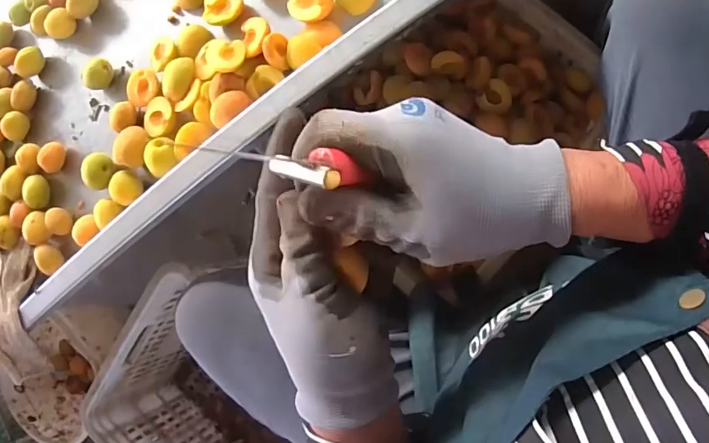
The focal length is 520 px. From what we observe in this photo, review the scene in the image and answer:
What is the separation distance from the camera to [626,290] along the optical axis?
0.885ft

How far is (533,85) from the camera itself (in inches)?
23.61

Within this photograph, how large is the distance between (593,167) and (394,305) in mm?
311

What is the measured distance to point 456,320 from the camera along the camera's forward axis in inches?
19.98

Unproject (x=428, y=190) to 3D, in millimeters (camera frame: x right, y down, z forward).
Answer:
(34, -14, 234)

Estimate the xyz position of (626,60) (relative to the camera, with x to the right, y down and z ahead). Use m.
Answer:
(0.225, -0.128, 0.365)

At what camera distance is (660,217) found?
0.245m

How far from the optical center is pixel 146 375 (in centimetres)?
82.8

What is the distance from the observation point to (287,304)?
264 millimetres

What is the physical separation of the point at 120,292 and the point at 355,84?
2.492 ft

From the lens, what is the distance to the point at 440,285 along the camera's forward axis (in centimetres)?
57.3

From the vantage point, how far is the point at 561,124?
598mm

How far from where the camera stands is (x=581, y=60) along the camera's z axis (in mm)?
567

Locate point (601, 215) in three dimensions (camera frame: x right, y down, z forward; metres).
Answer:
(0.131, -0.002, 0.250)
